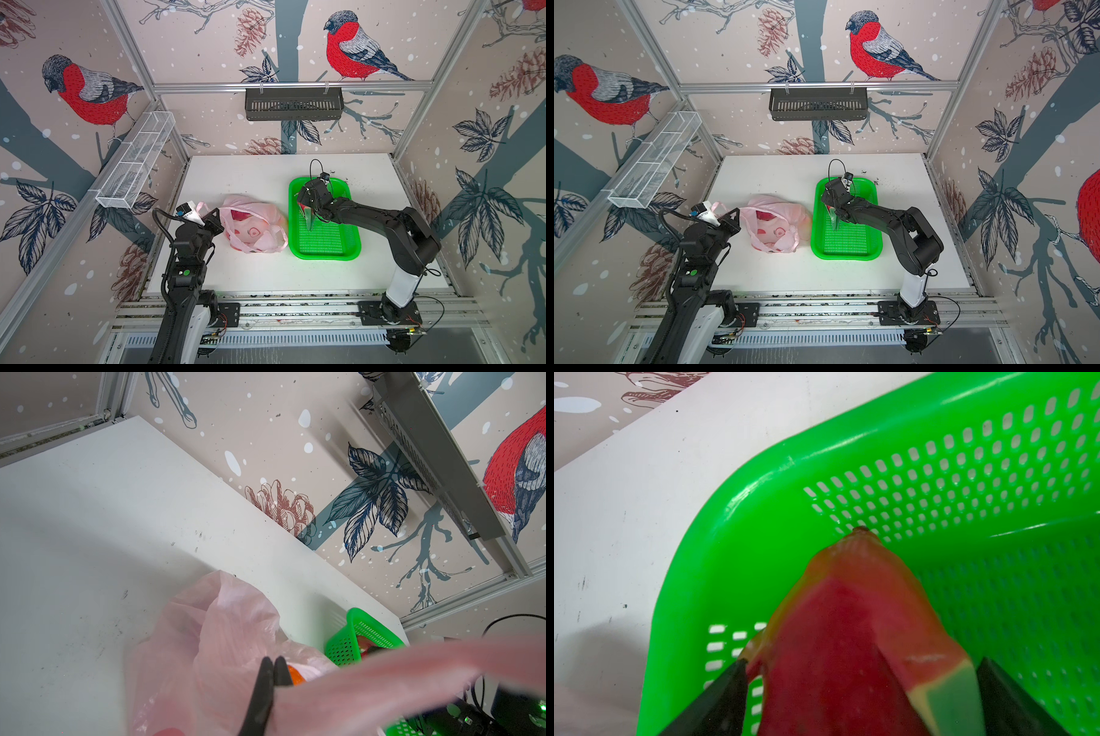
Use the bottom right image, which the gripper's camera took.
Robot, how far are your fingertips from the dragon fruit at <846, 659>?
2.3 cm

